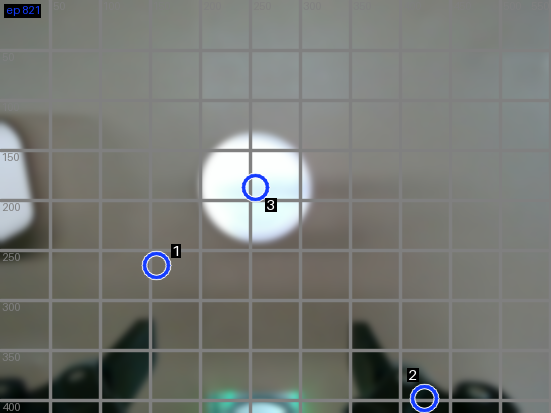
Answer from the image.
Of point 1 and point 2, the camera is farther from point 1.
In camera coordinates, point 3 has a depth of fifty-seven centimetres.
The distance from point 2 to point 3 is forty-nine centimetres.
